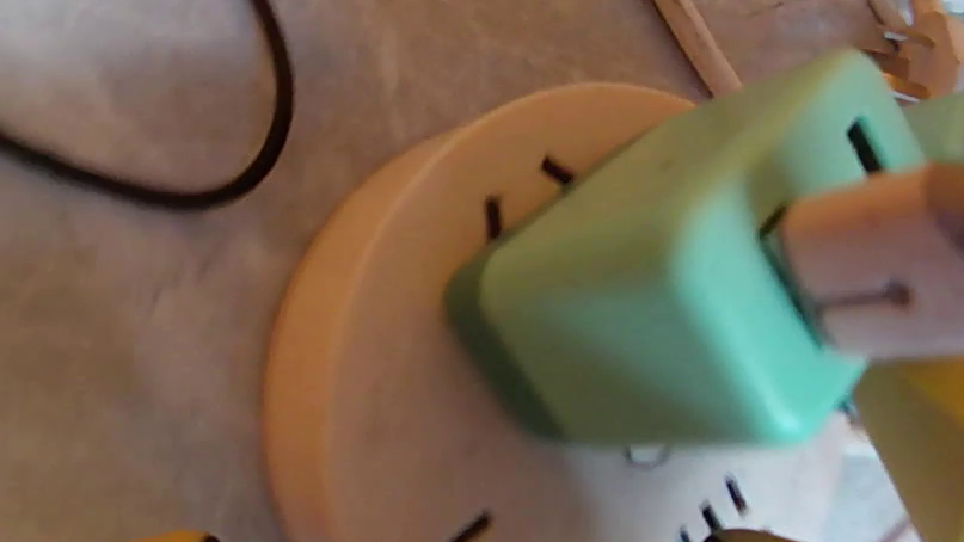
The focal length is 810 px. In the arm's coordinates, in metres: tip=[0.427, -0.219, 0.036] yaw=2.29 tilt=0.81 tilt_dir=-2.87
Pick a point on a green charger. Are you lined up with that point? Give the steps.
Green charger: pixel (665, 300)
Where the gripper would land if lowered vertically: (398, 532)
Gap right in the picture ≈ 0.003 m
Gap up in the picture ≈ 0.026 m
Picture right, in the arm's axes = (cos(yaw), sin(yaw)) = (cos(2.29), sin(2.29)) = (-0.659, 0.752)
Picture up, in the arm's axes = (-sin(yaw), cos(yaw)) = (-0.752, -0.659)
Move = gap right × picture right + gap up × picture up = 0.003 × (-0.659, 0.752) + 0.026 × (-0.752, -0.659) = (-0.022, -0.015) m
Goal = tip + move = (0.427, -0.219) + (-0.022, -0.015) = (0.405, -0.234) m
Length of the move = √((-0.022)² + (-0.015)²) = 0.027 m
Lined up (within 0.02 m)? 0.027 ≥ 0.02, so no
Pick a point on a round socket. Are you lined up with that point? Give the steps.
Round socket: pixel (391, 479)
Where the gripper would land if lowered vertically: (398, 532)
Gap right in the picture ≈ -0.001 m
Gap up in the picture ≈ 0.008 m
Picture right, in the arm's axes = (cos(yaw), sin(yaw)) = (cos(2.29), sin(2.29)) = (-0.659, 0.752)
Picture up, in the arm's axes = (-sin(yaw), cos(yaw)) = (-0.752, -0.659)
Move = gap right × picture right + gap up × picture up = -0.001 × (-0.659, 0.752) + 0.008 × (-0.752, -0.659) = (-0.005, -0.006) m
Goal = tip + move = (0.427, -0.219) + (-0.005, -0.006) = (0.422, -0.225) m
Length of the move = √((-0.005)² + (-0.006)²) = 0.008 m
Lined up (within 0.02 m)? 0.008 < 0.02, so yes
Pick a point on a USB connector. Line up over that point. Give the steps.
USB connector: pixel (880, 275)
Where the gripper would land if lowered vertically: (398, 532)
Gap right in the picture ≈ 0.013 m
Gap up in the picture ≈ 0.027 m
Picture right, in the arm's axes = (cos(yaw), sin(yaw)) = (cos(2.29), sin(2.29)) = (-0.659, 0.752)
Picture up, in the arm's axes = (-sin(yaw), cos(yaw)) = (-0.752, -0.659)
Move = gap right × picture right + gap up × picture up = 0.013 × (-0.659, 0.752) + 0.027 × (-0.752, -0.659) = (-0.029, -0.008) m
Goal = tip + move = (0.427, -0.219) + (-0.029, -0.008) = (0.398, -0.227) m
Length of the move = √((-0.029)² + (-0.008)²) = 0.030 m
Lined up to begin with (within 0.02 m)? 0.030 ≥ 0.02, so no
